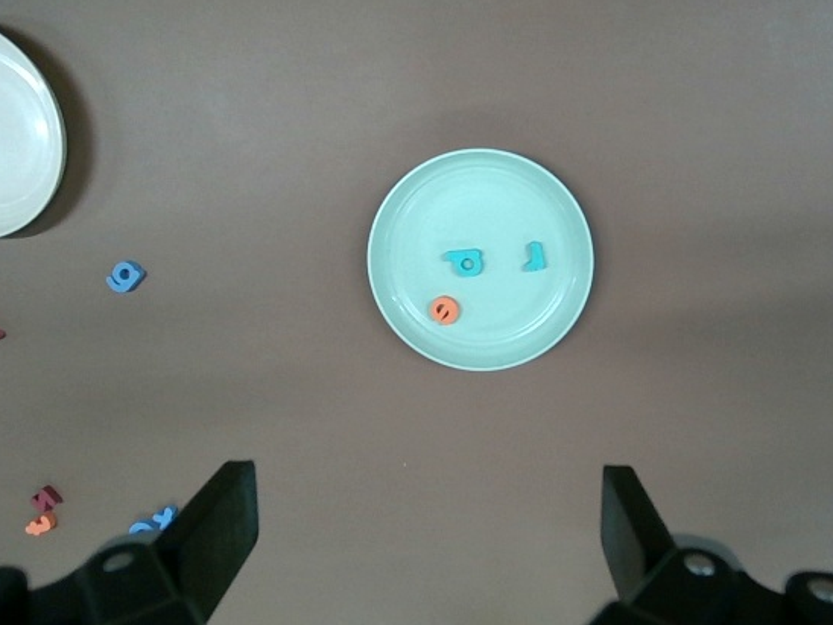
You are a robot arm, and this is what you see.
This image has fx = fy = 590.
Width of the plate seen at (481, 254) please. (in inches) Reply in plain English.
7.8 inches wide.
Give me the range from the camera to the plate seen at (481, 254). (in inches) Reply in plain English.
Maybe 21.1 inches.
